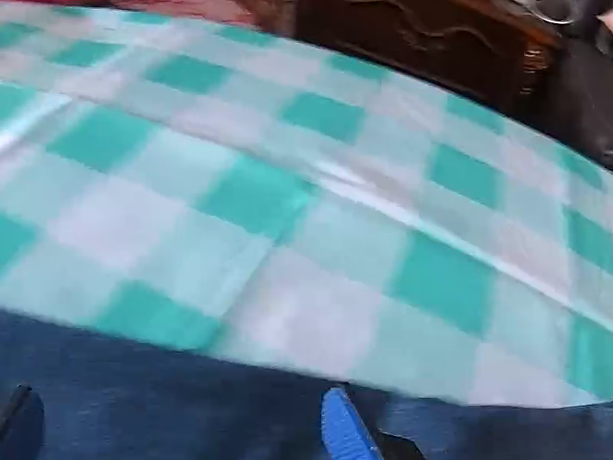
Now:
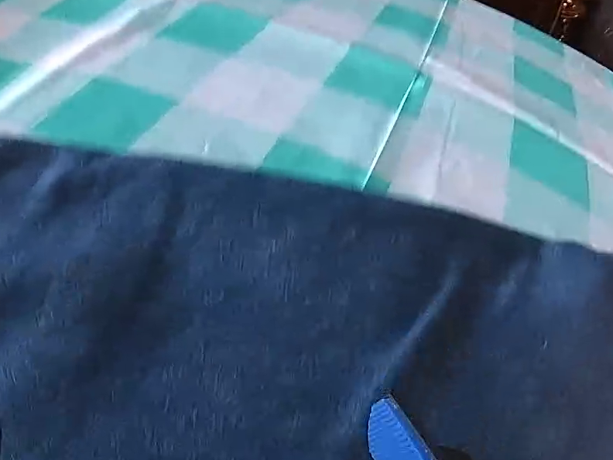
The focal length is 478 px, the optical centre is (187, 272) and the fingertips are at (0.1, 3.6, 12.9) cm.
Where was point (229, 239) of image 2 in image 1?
[54, 397]
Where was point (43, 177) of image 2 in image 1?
out of view
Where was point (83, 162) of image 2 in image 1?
out of view
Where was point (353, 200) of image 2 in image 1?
[173, 363]
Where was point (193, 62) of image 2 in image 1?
[68, 183]
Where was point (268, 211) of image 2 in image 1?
[90, 370]
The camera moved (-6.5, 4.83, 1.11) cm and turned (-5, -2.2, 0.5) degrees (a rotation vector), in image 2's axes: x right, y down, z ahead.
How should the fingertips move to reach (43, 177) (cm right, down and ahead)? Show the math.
Match in image 1: out of view, so can't triangulate
Depth: about 19.8 cm
Right of the camera: about -6.2 cm
Down from the camera: about -4.1 cm
Offset = (right, down, depth) - fingertips = (-6.2, -4.1, 19.8) - (0.1, 3.6, 12.9) = (-6.3, -7.7, 6.9) cm
If I closed now, would that point be between the fingertips? no
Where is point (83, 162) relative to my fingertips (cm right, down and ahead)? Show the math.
Match in image 1: out of view, so can't triangulate
Depth: about 20.0 cm
Right of the camera: about -4.5 cm
Down from the camera: about -4.8 cm
Offset = (right, down, depth) - fingertips = (-4.5, -4.8, 20.0) - (0.1, 3.6, 12.9) = (-4.6, -8.4, 7.1) cm
If I closed now, would that point be between the fingertips? no
